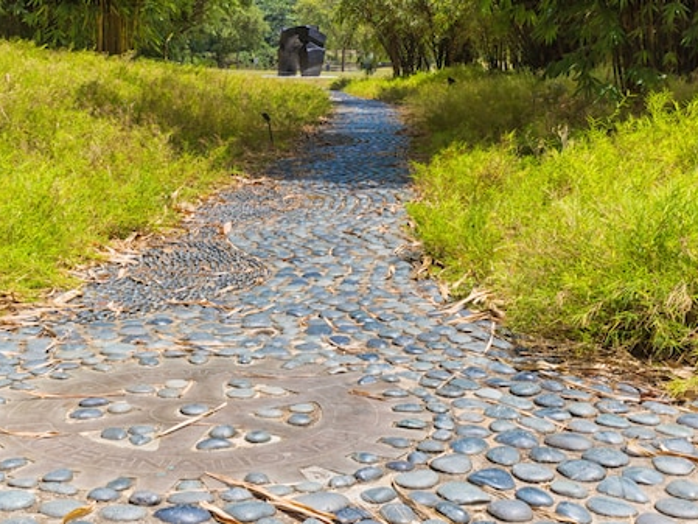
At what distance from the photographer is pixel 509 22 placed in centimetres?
1617

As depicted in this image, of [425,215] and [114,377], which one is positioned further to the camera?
[425,215]

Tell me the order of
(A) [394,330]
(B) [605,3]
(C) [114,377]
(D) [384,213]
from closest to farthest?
(C) [114,377] → (A) [394,330] → (D) [384,213] → (B) [605,3]

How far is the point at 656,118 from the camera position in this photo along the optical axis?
9115 millimetres

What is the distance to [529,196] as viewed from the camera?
295 inches

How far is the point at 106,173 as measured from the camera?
9006mm

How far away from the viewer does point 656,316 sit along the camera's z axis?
464 cm

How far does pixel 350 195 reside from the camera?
34.0ft

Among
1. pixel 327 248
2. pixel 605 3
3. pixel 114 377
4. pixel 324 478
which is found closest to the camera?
pixel 324 478

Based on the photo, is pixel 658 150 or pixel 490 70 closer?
pixel 658 150

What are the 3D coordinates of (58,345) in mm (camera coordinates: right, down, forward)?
(-1738, 502, 4873)

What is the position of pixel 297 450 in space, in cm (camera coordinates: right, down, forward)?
(-22, 79, 349)

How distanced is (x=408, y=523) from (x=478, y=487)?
402 millimetres

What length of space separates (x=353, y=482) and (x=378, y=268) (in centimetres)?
372

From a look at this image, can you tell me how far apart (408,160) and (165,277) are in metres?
7.11

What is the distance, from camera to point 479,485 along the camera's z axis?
323 centimetres

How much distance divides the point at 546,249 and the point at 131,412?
9.35ft

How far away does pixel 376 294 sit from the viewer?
238 inches

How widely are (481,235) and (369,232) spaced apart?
173cm

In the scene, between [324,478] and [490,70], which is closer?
[324,478]

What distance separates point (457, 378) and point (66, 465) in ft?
6.70

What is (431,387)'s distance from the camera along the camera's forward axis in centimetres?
425

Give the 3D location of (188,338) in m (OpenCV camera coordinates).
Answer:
(-0.98, 0.46, 5.02)
